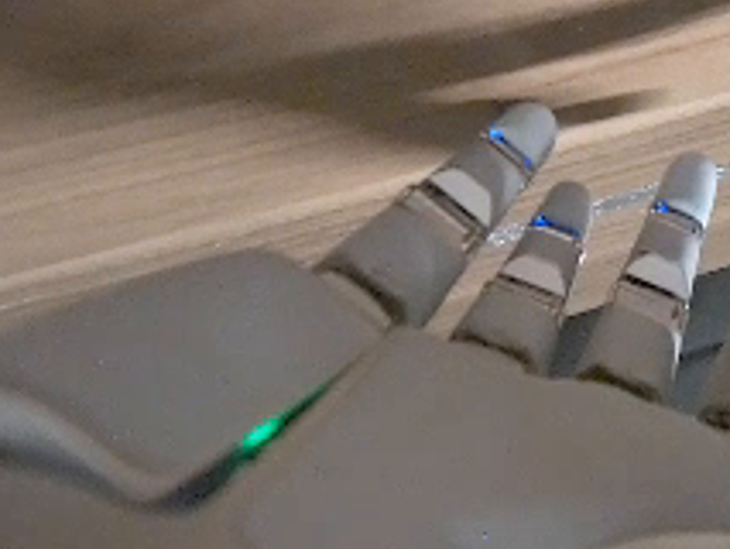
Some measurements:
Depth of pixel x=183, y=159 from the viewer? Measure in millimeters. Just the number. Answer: 182
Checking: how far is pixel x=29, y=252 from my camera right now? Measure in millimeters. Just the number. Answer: 214
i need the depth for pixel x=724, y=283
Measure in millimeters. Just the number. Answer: 515
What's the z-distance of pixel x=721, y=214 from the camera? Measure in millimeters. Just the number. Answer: 341
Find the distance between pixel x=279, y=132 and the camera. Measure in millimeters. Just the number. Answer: 177
